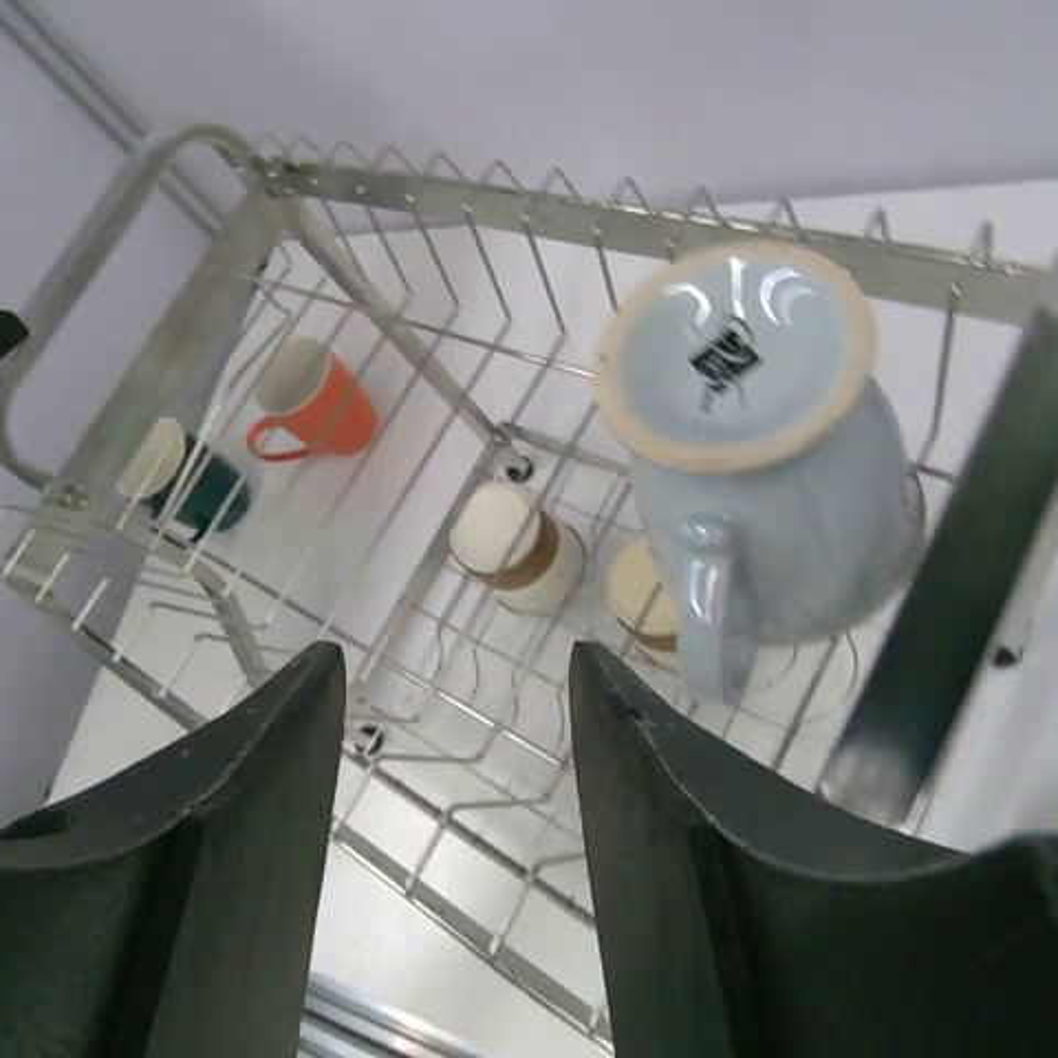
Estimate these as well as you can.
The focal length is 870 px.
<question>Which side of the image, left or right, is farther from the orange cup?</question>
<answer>right</answer>
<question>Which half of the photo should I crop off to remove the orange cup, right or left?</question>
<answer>left</answer>
